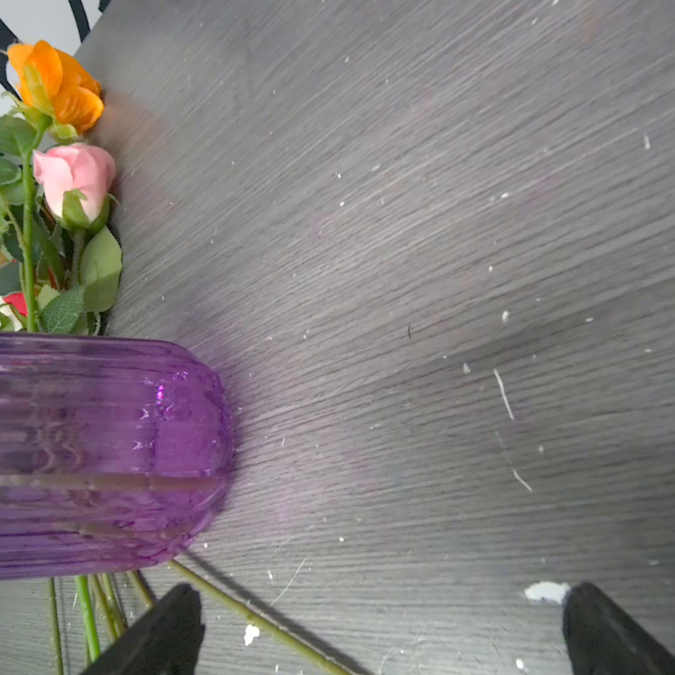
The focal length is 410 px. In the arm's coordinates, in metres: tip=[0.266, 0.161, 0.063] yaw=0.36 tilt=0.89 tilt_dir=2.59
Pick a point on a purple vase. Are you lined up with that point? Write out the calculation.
Purple vase: pixel (15, 454)
Going straight down, the gripper lands at: (480, 558)
Error right in the image ≈ -0.139 m
Error up in the image ≈ 0.032 m
Image right, in the arm's axes = (cos(yaw), sin(yaw)) = (cos(0.36), sin(0.36)) = (0.936, 0.352)
Image up, in the arm's axes = (-sin(yaw), cos(yaw)) = (-0.352, 0.936)
Move = error right × image right + error up × image up = -0.139 × (0.936, 0.352) + 0.032 × (-0.352, 0.936) = (-0.141, -0.019) m
Goal = tip + move = (0.266, 0.161) + (-0.141, -0.019) = (0.125, 0.142) m
Length of the move = √((-0.141)² + (-0.019)²) = 0.142 m
Lined up (within 0.02 m)? 0.142 ≥ 0.02, so no
